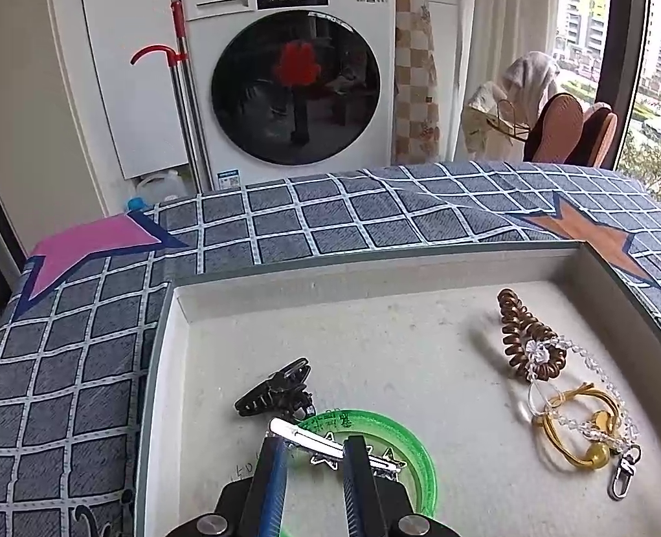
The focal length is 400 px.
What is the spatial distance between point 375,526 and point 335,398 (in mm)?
123

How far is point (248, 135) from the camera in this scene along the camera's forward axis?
113.3cm

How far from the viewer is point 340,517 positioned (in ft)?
0.471

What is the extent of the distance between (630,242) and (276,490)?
1.353 ft

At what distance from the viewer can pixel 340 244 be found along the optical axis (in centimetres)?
30.7

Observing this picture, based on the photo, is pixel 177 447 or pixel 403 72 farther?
pixel 403 72

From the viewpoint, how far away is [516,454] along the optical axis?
163mm

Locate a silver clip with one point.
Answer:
[335, 446]

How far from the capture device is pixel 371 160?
4.312 ft

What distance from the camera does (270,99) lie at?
42.58 inches

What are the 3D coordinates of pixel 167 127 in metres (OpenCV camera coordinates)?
(-0.468, -0.437, 1.065)

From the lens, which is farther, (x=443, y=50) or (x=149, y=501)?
(x=443, y=50)

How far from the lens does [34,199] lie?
0.751 meters

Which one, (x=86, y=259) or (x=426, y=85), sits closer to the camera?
(x=86, y=259)

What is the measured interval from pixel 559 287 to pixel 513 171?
0.207 metres

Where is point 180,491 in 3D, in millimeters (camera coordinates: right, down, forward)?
(-70, 100, 153)

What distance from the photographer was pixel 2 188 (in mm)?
698

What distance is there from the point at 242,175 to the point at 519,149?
800 millimetres
